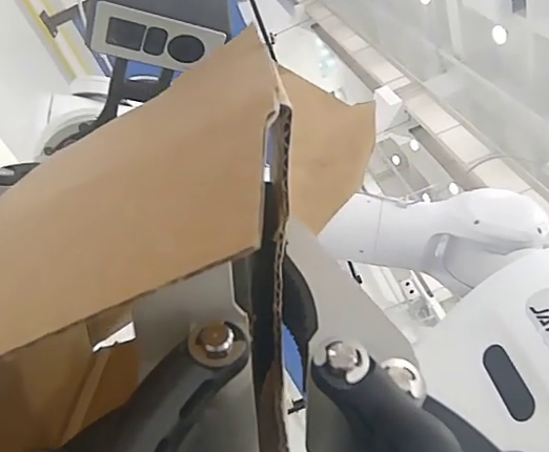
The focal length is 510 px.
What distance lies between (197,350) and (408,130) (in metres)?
7.395

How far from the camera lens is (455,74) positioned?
670.1cm

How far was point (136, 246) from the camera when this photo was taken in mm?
77

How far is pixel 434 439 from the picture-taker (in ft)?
0.239

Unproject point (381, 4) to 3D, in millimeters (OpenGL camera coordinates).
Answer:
(1581, 3279, -7409)

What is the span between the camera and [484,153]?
639.7 cm

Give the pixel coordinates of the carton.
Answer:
(142, 191)

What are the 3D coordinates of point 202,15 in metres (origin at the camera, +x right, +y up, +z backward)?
(-0.034, 0.099, -0.237)

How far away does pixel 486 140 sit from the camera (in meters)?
6.458

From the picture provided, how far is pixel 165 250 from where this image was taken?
0.075 m

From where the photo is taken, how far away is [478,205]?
61.3cm

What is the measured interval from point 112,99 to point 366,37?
8.056 metres

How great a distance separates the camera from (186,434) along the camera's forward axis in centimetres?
8.2

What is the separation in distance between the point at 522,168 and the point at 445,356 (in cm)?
636.7

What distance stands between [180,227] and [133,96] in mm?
239
